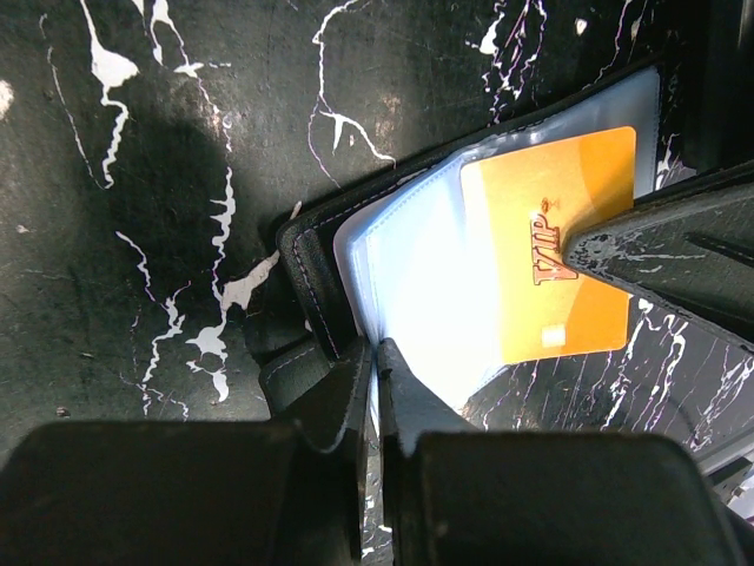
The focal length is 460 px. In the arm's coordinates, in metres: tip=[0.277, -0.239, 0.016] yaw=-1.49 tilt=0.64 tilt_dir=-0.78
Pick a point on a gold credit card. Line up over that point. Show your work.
Gold credit card: at (540, 193)
Going straight down, the gripper lands at: (362, 336)
Gap right in the picture ≈ 0.055 m
Gap up in the picture ≈ 0.046 m
Picture right, in the arm's axes = (cos(yaw), sin(yaw)) = (cos(-1.49), sin(-1.49)) = (0.081, -0.997)
Picture up, in the arm's axes = (-sin(yaw), cos(yaw)) = (0.997, 0.081)
Move = gap right × picture right + gap up × picture up = 0.055 × (0.081, -0.997) + 0.046 × (0.997, 0.081) = (0.050, -0.051) m
Target = tip + move = (0.277, -0.239) + (0.050, -0.051) = (0.327, -0.290) m
Distance to move = √(0.050² + (-0.051)²) = 0.071 m
Already lined up (within 0.02 m)? 0.071 ≥ 0.02, so no
